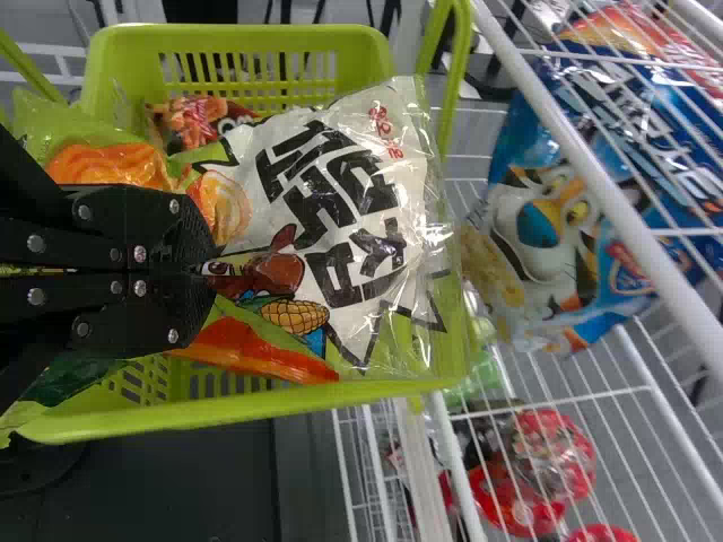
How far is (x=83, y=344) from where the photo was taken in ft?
0.367

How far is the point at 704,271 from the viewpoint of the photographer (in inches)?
12.87

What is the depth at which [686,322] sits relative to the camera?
0.589 ft

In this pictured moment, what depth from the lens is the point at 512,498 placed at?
524mm

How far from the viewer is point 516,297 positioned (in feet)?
1.486

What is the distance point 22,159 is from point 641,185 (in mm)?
399

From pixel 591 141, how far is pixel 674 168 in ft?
0.242

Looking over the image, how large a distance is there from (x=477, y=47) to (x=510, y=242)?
7.474ft

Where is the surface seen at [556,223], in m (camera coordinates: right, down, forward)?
(0.176, -0.042, 0.412)

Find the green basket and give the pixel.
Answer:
(234, 408)

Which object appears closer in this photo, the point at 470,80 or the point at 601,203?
the point at 601,203

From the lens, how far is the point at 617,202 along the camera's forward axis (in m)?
0.210

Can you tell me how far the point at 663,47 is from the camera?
1.281ft

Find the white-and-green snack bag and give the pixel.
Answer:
(338, 213)

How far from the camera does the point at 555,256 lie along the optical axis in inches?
16.27

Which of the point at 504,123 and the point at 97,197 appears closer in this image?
the point at 97,197

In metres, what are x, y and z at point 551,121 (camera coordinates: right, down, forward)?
(0.104, -0.083, 0.248)

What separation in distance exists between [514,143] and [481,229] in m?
0.096
